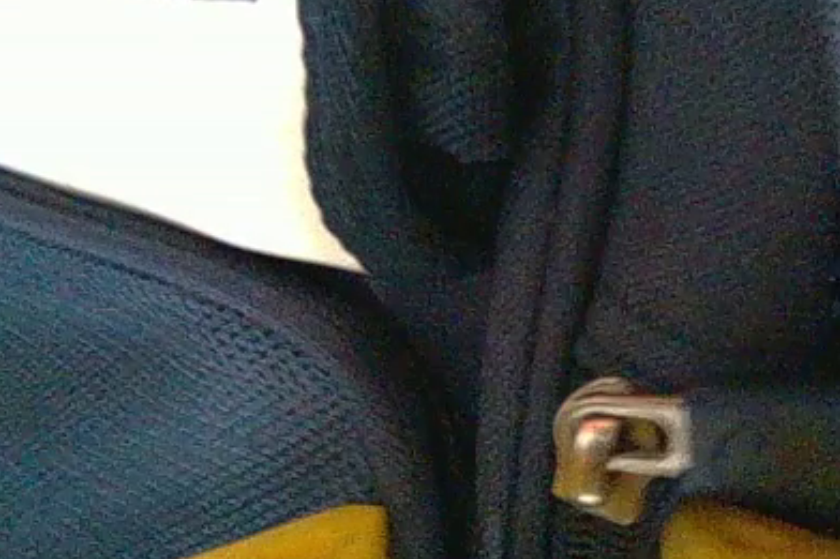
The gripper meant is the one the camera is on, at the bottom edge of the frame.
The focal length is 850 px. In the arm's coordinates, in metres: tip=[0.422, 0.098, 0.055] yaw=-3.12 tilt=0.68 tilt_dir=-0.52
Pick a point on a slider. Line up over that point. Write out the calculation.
Slider: at (620, 452)
Spot straight below the gripper: (519, 544)
Gap right in the picture ≈ 0.014 m
Gap up in the picture ≈ 0.015 m
Picture right, in the arm's axes = (cos(yaw), sin(yaw)) = (cos(-3.12), sin(-3.12)) = (-1.000, -0.022)
Picture up, in the arm's axes = (-sin(yaw), cos(yaw)) = (0.022, -1.000)
Move = gap right × picture right + gap up × picture up = 0.014 × (-1.000, -0.022) + 0.015 × (0.022, -1.000) = (-0.014, -0.015) m
Goal = tip + move = (0.422, 0.098) + (-0.014, -0.015) = (0.408, 0.083) m
Length of the move = √((-0.014)² + (-0.015)²) = 0.021 m
Lined up before the move (within 0.02 m)? 0.021 ≥ 0.02, so no
